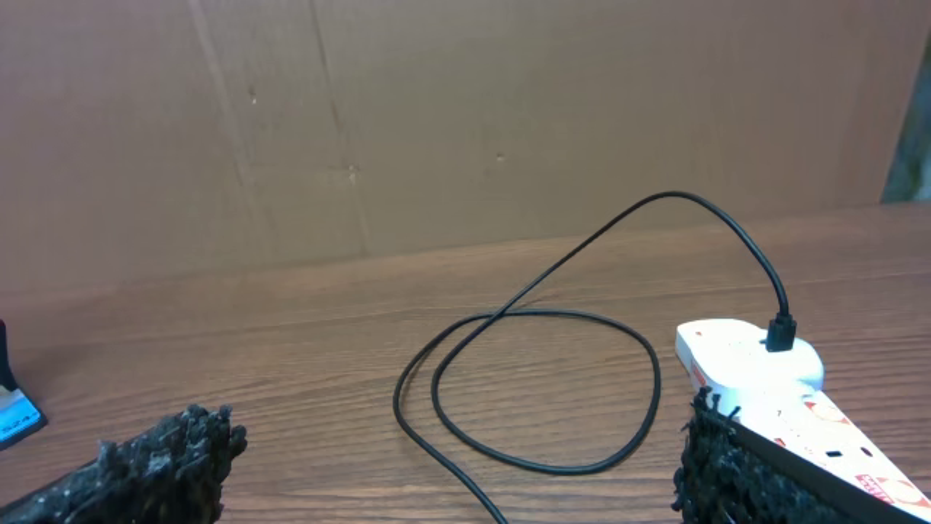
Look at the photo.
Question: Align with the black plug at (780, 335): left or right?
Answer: right

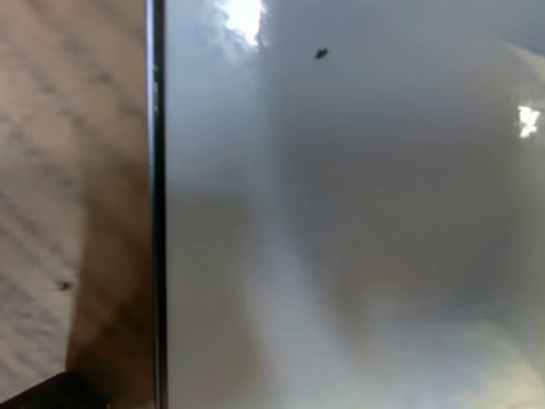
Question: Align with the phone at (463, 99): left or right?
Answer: right

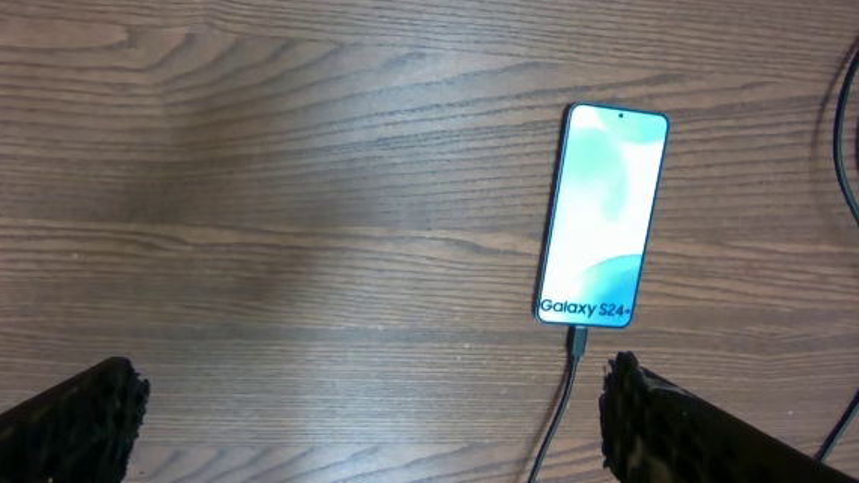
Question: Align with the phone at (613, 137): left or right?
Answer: right

